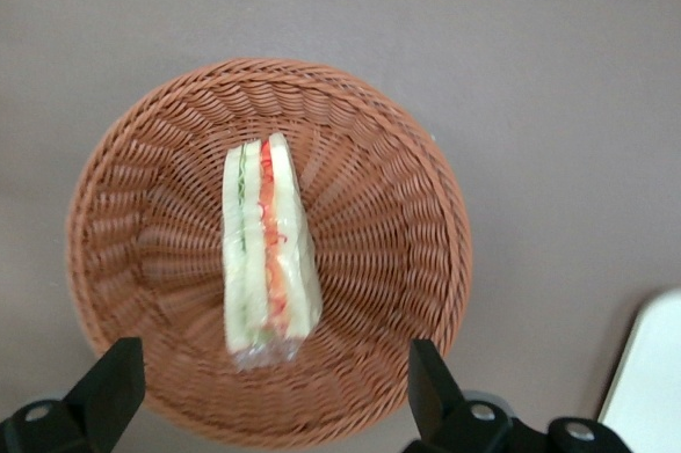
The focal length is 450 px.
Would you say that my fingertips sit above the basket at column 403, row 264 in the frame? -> No.
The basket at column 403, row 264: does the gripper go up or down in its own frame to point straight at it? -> It's down in the gripper's frame.
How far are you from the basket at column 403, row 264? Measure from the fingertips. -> I estimate 21.5 cm.
